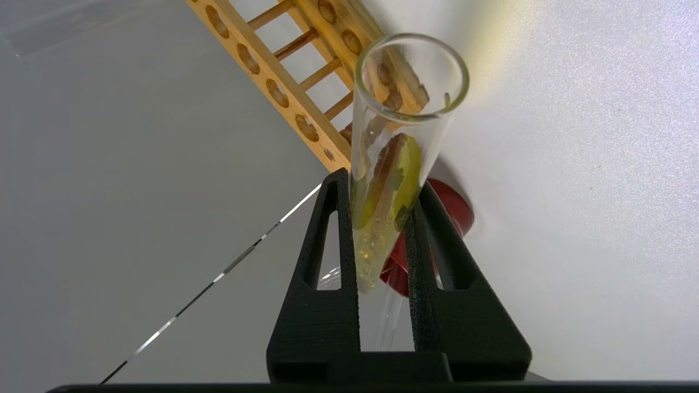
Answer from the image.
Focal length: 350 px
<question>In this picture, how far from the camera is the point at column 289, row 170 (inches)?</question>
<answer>17.6</answer>
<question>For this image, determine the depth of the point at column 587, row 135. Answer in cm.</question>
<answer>19.5</answer>
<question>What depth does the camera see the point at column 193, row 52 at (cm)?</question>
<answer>41.9</answer>
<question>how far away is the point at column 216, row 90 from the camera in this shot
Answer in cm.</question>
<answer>42.5</answer>
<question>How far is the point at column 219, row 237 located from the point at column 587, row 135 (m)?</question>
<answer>0.367</answer>
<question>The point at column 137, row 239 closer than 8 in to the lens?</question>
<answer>no</answer>
